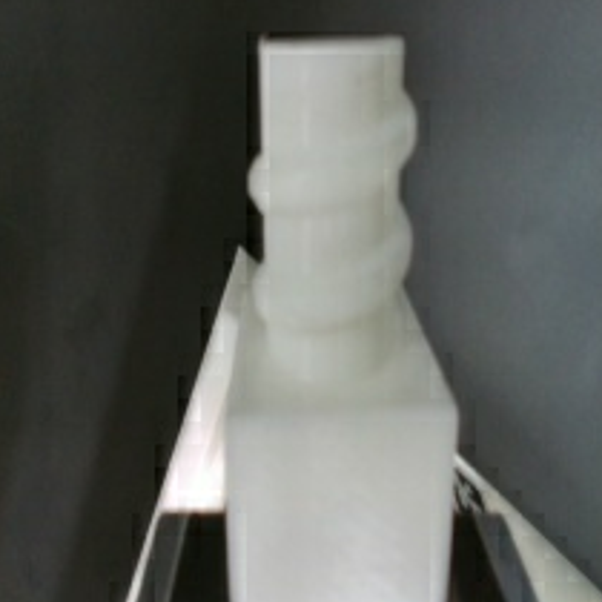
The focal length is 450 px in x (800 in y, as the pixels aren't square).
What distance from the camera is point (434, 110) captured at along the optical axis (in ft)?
0.43

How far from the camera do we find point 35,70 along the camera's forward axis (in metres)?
0.13

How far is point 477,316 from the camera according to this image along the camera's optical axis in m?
0.15

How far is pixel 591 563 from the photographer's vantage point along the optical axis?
0.542ft

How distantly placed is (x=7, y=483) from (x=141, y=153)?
3.32 inches

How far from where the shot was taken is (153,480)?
15.7 cm

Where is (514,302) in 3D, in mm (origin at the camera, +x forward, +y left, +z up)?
(145, -68, 0)

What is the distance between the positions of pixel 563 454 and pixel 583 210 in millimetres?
48

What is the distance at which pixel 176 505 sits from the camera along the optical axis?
15.7cm

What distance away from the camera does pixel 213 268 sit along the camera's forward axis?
141 millimetres

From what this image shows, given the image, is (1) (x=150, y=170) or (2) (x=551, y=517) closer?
(1) (x=150, y=170)

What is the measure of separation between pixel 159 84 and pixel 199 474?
0.240ft

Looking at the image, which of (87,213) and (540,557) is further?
(540,557)

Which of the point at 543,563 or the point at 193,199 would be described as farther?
the point at 543,563

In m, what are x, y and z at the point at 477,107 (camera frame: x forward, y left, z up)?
(0.133, -0.051, 0.032)

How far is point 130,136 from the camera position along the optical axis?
0.13 meters

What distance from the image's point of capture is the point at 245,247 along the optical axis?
0.14 meters

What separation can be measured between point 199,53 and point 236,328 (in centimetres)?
4.8

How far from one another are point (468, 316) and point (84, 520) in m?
0.14

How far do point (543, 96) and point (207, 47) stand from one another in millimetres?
97

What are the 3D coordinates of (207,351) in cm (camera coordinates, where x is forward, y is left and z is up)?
(14.6, 3.0, -0.9)
